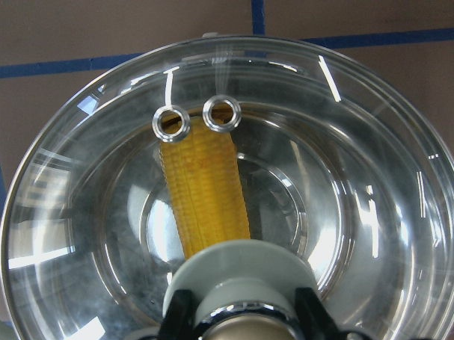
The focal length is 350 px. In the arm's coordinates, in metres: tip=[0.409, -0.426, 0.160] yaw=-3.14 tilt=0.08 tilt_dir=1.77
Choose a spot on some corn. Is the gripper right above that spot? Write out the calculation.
Corn: at (203, 194)
Spot straight below the gripper: (227, 213)
Error right in the picture: about -0.019 m
Error up in the picture: about 0.039 m
Picture right, in the arm's axes = (cos(yaw), sin(yaw)) = (cos(-3.14), sin(-3.14)) = (-1.000, -0.002)
Picture up, in the arm's axes = (-sin(yaw), cos(yaw)) = (0.002, -1.000)
Move = error right * picture right + error up * picture up = -0.019 * (-1.000, -0.002) + 0.039 * (0.002, -1.000) = (0.019, -0.039) m
New position = tip + move = (0.409, -0.426) + (0.019, -0.039) = (0.428, -0.465) m
Length of the move = sqrt(0.019^2 + (-0.039)^2) = 0.043 m
Lined up (within 0.02 m)? 0.043 >= 0.02, so no
